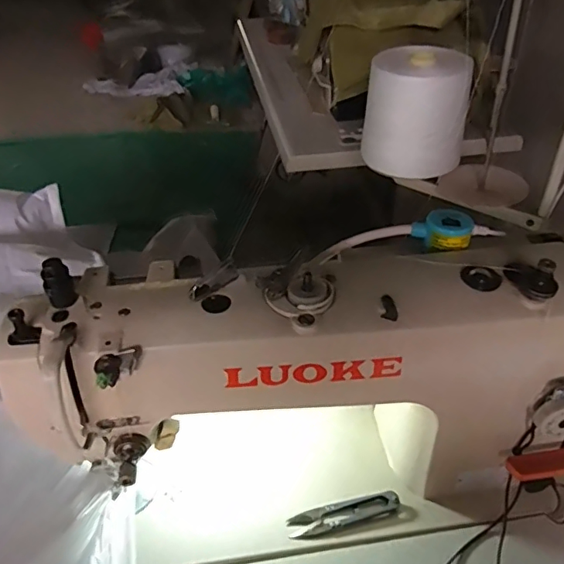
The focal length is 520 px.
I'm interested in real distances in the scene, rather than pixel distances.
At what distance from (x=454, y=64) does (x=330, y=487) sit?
0.580 metres

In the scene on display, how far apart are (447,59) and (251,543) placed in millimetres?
667

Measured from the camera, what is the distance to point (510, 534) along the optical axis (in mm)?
469

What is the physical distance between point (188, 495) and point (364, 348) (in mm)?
255

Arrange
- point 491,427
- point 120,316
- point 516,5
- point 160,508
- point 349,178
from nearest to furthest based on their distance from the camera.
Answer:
point 120,316 → point 491,427 → point 160,508 → point 516,5 → point 349,178

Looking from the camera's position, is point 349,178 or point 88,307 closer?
point 88,307

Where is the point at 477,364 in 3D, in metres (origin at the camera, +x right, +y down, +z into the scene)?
(0.148, 0.062, 0.393)

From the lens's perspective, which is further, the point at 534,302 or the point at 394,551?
the point at 394,551

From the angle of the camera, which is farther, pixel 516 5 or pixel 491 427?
pixel 516 5

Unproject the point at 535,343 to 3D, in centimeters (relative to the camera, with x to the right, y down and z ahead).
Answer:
(18.8, 4.6, 38.5)

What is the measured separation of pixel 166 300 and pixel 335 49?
90.0 cm

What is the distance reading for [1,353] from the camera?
35.0 cm

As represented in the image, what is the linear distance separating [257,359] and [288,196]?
1878 millimetres

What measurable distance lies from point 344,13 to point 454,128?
1.616 ft

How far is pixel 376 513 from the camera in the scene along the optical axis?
48.0 centimetres

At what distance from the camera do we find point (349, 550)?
45.9 cm

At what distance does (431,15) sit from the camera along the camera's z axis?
101.5cm

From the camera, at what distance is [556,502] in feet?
1.608

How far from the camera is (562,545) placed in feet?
1.518

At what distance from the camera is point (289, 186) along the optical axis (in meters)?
2.187

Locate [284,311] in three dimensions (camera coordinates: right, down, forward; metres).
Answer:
(0.002, 0.021, 0.371)

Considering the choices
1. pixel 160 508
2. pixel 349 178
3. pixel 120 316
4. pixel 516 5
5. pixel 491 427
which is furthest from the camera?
pixel 349 178

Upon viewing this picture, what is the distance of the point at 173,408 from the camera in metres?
0.387
